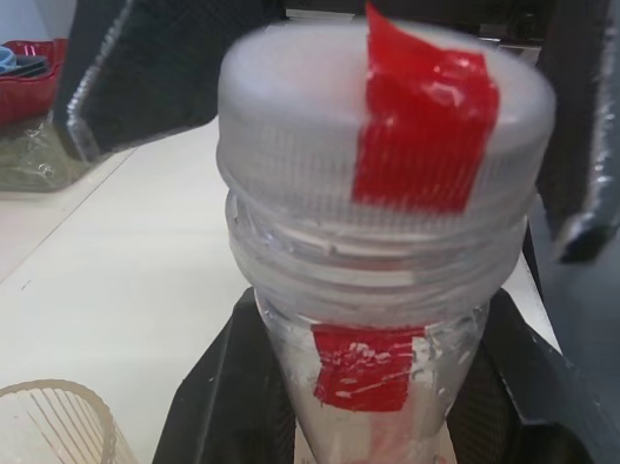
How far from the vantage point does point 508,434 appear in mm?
55

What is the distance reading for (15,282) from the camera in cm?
35.1

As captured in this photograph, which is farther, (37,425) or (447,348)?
(37,425)

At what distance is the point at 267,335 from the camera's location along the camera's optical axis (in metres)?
0.063

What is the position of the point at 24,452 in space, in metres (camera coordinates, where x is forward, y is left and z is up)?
(0.158, 0.099, -0.076)

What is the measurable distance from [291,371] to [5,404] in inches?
5.50

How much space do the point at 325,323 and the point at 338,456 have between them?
27 millimetres

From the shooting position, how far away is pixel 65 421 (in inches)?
6.23

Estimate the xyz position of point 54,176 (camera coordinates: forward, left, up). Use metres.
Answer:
(0.464, 0.255, 0.055)

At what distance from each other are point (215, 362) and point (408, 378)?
0.025 m

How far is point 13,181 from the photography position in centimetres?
46.7

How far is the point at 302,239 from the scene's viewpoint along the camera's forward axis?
0.049 meters

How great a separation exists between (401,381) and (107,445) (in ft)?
0.358

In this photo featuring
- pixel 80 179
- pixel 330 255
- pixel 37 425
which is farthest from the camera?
pixel 80 179

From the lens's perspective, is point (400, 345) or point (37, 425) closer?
point (400, 345)

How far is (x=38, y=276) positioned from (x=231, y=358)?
35.5 cm

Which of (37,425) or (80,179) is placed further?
(80,179)

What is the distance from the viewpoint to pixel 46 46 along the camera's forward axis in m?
0.592

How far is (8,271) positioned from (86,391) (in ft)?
0.889

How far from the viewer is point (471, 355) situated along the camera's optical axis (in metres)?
0.060

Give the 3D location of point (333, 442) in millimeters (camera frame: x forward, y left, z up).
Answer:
(65, -3, -30)

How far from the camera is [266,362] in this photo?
60mm

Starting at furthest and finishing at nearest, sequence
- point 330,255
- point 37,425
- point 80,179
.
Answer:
point 80,179
point 37,425
point 330,255
